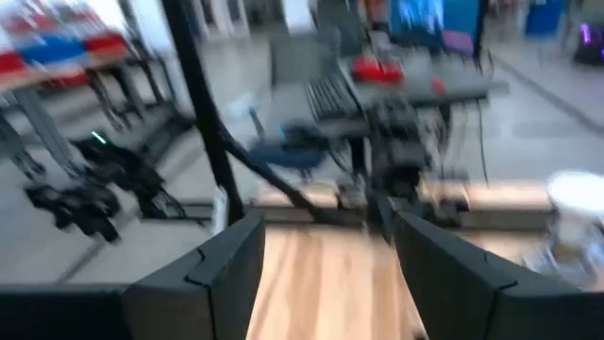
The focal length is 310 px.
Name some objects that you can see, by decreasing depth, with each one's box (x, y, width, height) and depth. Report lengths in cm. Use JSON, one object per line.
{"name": "red object", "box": [84, 32, 43, 20], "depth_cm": 295.2}
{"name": "red object", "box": [31, 14, 26, 16], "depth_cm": 278.8}
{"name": "blue bin", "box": [17, 34, 69, 31], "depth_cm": 259.4}
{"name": "black keyboard", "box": [307, 74, 52, 47], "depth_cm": 117.4}
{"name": "red object", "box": [352, 57, 52, 25], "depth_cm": 109.4}
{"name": "red object", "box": [431, 78, 14, 16], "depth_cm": 98.1}
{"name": "computer monitor", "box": [389, 0, 98, 57], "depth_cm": 80.0}

